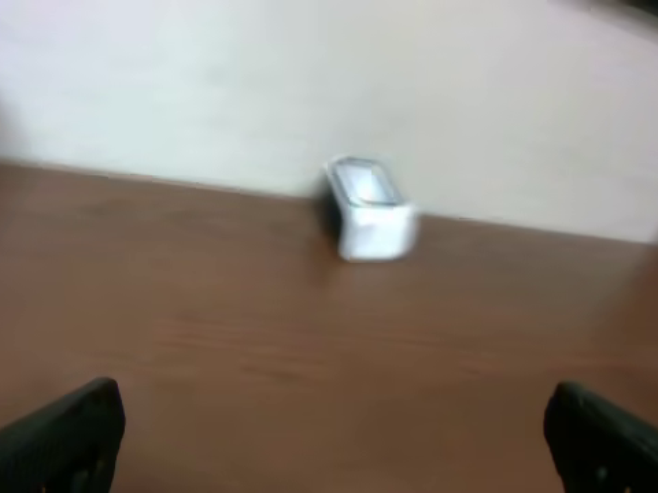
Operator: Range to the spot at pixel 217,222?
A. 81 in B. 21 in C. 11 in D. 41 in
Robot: B
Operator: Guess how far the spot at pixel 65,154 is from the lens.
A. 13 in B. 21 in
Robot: B
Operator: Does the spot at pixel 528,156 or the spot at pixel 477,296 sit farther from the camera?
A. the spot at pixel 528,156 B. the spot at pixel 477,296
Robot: A
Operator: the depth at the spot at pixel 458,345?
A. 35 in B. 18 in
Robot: B
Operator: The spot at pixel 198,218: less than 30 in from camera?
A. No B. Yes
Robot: B
